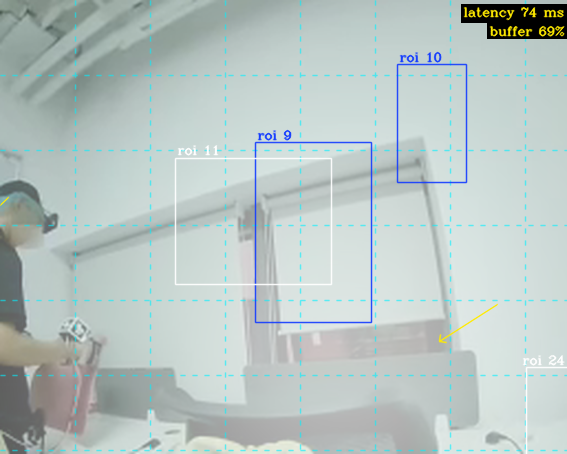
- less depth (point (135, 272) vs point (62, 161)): point (135, 272)
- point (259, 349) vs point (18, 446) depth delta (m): 0.69
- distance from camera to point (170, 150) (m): 1.66
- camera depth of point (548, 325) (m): 0.89
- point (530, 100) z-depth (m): 1.10
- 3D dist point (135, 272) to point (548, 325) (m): 1.86
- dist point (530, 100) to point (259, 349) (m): 1.48
